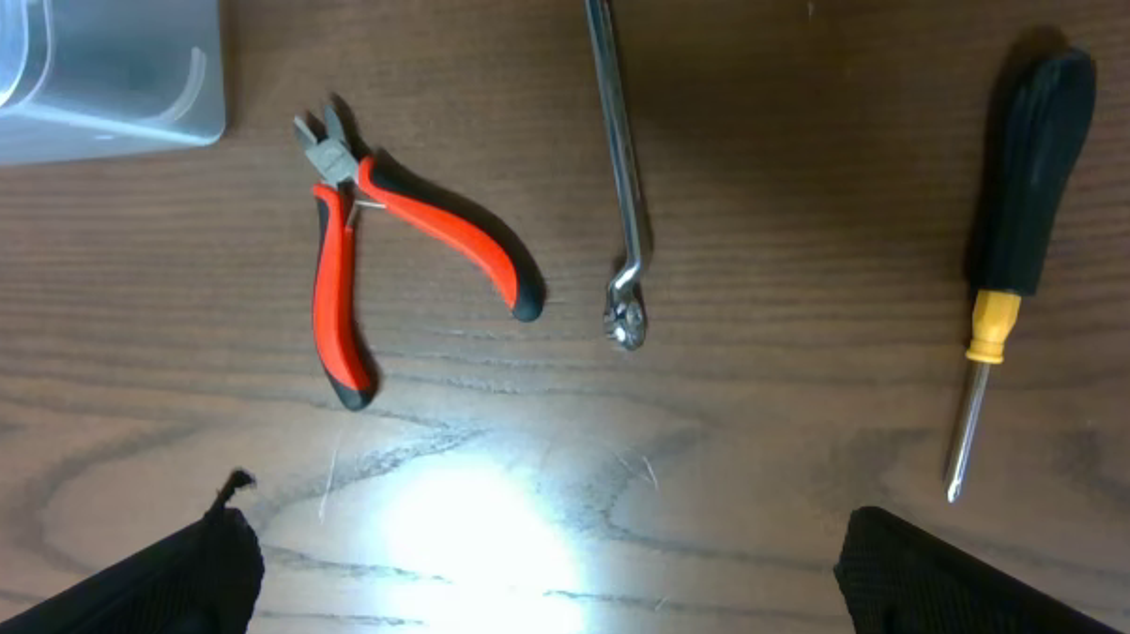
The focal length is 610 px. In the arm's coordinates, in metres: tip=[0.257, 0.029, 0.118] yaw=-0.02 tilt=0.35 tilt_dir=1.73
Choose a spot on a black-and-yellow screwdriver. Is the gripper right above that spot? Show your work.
Black-and-yellow screwdriver: at (1052, 100)
Where the gripper would land: (570, 400)
Error right in the image ~ 0.149 m
Error up in the image ~ 0.100 m
Image right, in the arm's axes = (cos(yaw), sin(yaw)) = (cos(-0.02), sin(-0.02)) = (1.000, -0.020)
Image up, in the arm's axes = (-sin(yaw), cos(yaw)) = (0.020, 1.000)
Move = error right * image right + error up * image up = 0.149 * (1.000, -0.020) + 0.100 * (0.020, 1.000) = (0.151, 0.097) m
Target = tip + move = (0.257, 0.029) + (0.151, 0.097) = (0.408, 0.126) m
Length of the move = sqrt(0.151**2 + 0.097**2) = 0.179 m
Lined up (within 0.02 m)? 0.179 >= 0.02, so no
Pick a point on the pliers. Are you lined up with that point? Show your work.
Pliers: at (402, 194)
Where the gripper would land: (570, 400)
Error right in the image ~ -0.057 m
Error up in the image ~ 0.074 m
Image right, in the arm's axes = (cos(yaw), sin(yaw)) = (cos(-0.02), sin(-0.02)) = (1.000, -0.020)
Image up, in the arm's axes = (-sin(yaw), cos(yaw)) = (0.020, 1.000)
Move = error right * image right + error up * image up = -0.057 * (1.000, -0.020) + 0.074 * (0.020, 1.000) = (-0.056, 0.075) m
Target = tip + move = (0.257, 0.029) + (-0.056, 0.075) = (0.201, 0.104) m
Length of the move = sqrt((-0.056)**2 + 0.075**2) = 0.094 m
Lined up (within 0.02 m)? 0.094 >= 0.02, so no
